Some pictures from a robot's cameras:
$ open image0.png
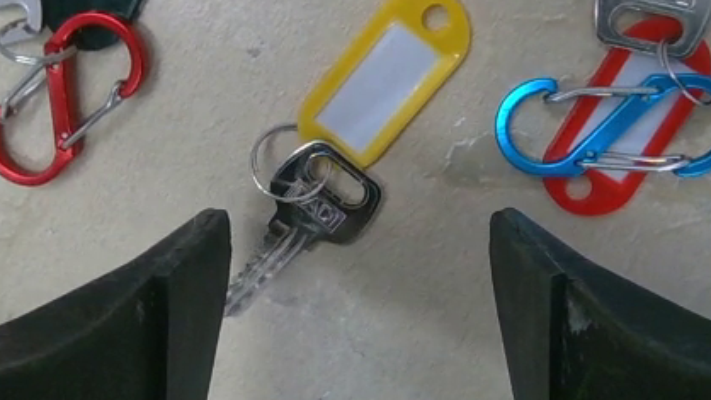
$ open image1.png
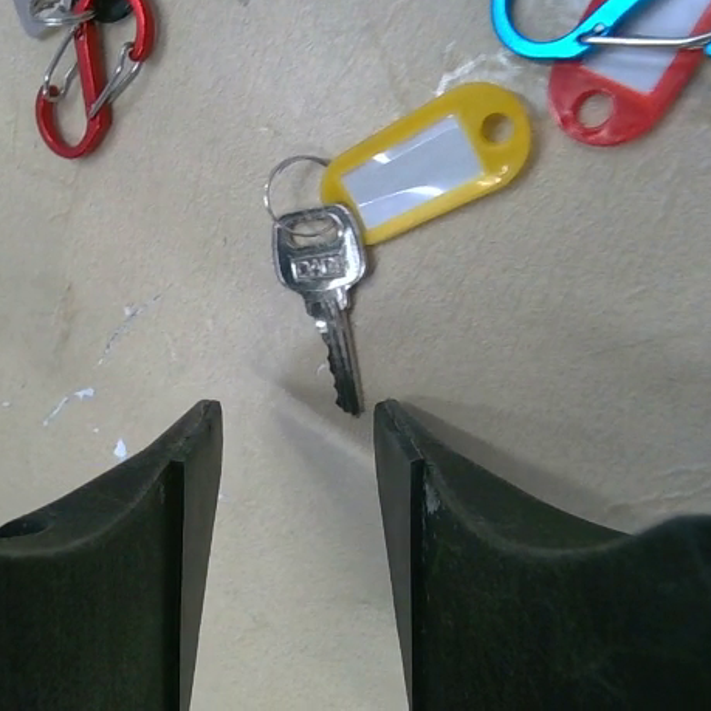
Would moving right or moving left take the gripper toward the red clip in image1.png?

left

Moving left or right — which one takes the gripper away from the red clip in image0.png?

right

